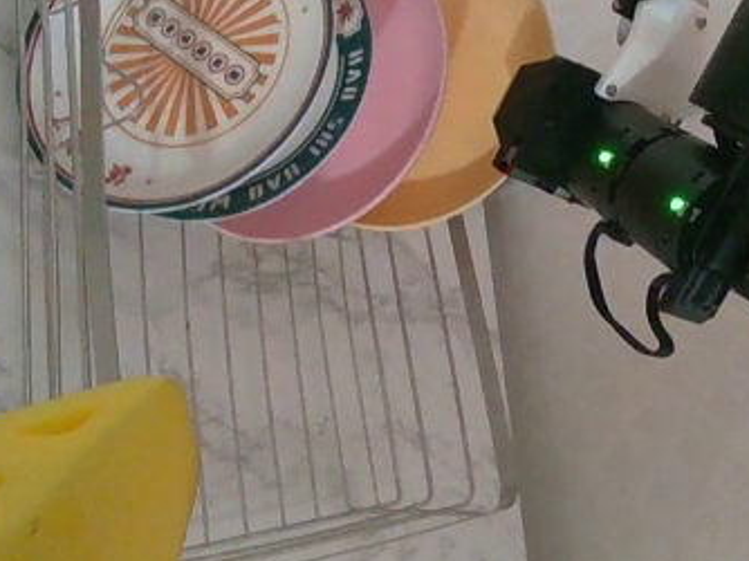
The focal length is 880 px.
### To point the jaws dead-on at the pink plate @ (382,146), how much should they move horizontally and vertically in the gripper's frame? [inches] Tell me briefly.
Go 3.1 inches left and 6.8 inches down.

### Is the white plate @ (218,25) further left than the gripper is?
Yes.

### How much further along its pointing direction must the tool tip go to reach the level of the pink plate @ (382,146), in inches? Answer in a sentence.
Only counting the approach direction, the pink plate @ (382,146) is forward of the fingertip plane by 14.7 inches.

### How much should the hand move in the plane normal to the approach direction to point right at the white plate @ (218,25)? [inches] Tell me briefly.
The gripper should go 6.4 inches left and 3.9 inches down.

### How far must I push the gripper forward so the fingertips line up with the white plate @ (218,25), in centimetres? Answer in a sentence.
The approach depth from the fingertips to the white plate @ (218,25) is about 37.5 centimetres.

